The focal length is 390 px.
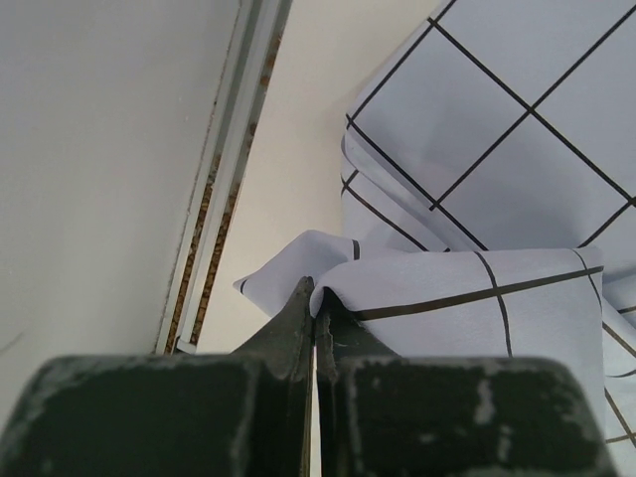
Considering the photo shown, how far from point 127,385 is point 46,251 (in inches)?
10.32

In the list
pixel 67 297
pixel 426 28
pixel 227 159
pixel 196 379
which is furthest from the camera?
pixel 227 159

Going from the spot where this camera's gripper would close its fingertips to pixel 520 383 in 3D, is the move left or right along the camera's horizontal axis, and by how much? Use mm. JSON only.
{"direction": "right", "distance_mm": 19}

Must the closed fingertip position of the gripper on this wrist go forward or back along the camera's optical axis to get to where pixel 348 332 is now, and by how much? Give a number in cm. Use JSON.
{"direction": "back", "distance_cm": 5.8}

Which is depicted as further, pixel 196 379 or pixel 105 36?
pixel 105 36

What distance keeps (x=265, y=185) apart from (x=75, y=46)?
143 mm

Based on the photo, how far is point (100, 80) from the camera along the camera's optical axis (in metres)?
0.23

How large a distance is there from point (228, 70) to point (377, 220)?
0.19 meters

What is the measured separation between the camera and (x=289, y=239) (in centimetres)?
30.0

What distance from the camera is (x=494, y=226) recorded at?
259mm

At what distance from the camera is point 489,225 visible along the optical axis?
0.26 m

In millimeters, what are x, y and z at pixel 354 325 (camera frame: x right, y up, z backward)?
(8, -21, -96)

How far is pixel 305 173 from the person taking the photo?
0.29m

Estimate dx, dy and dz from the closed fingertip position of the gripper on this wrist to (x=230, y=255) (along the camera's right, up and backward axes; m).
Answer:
(-0.072, 0.005, -0.166)

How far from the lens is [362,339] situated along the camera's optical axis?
8.7 cm

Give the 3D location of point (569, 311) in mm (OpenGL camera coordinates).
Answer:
(138, -40, -213)

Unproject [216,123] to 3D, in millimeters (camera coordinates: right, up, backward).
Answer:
(-95, 105, -351)

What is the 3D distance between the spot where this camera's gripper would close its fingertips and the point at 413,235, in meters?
0.14

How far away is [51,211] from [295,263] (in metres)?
0.17

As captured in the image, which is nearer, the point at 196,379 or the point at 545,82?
the point at 196,379

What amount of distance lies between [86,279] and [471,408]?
1.036 ft

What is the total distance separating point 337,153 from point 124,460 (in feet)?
0.87

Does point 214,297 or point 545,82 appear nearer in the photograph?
point 545,82

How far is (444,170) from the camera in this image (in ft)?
0.86

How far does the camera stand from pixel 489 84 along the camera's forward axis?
9.73 inches

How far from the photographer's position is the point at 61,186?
235 mm

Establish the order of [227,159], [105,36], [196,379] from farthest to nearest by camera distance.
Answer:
[227,159]
[105,36]
[196,379]
